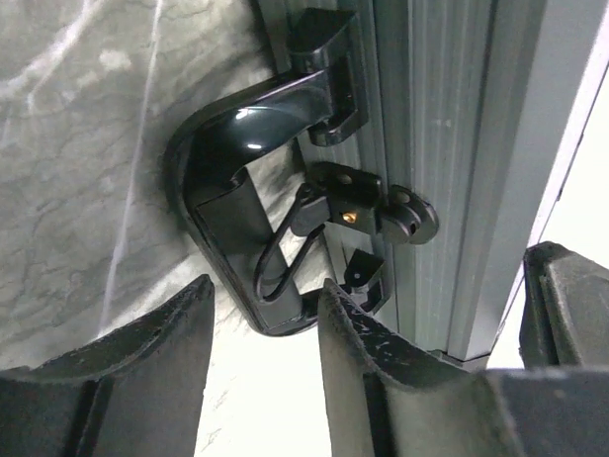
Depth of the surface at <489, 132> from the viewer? Estimated at 12.3 cm.
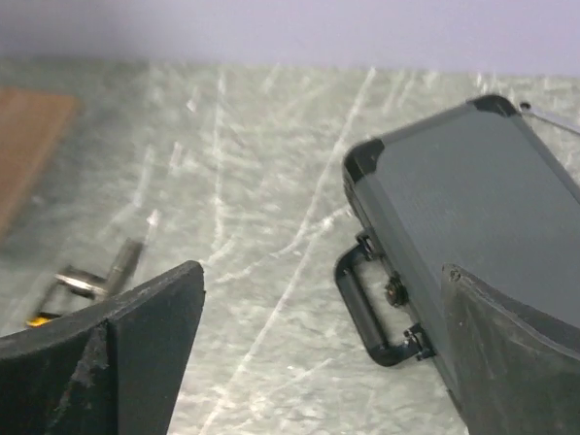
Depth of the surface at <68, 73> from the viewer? Estimated at 73.8 cm.
